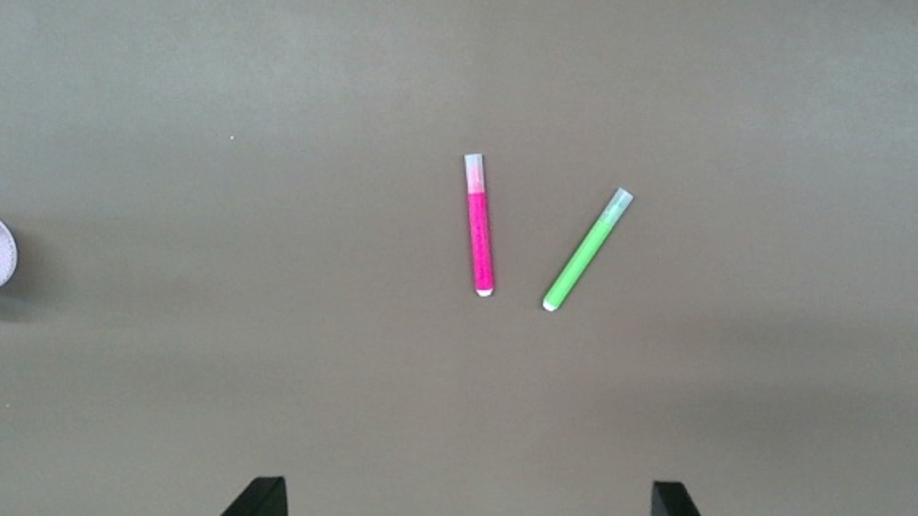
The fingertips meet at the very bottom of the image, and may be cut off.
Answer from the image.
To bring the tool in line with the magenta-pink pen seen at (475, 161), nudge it left.
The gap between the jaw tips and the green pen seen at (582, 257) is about 43.0 centimetres.
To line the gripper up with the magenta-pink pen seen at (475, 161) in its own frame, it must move 11.3 centimetres up.
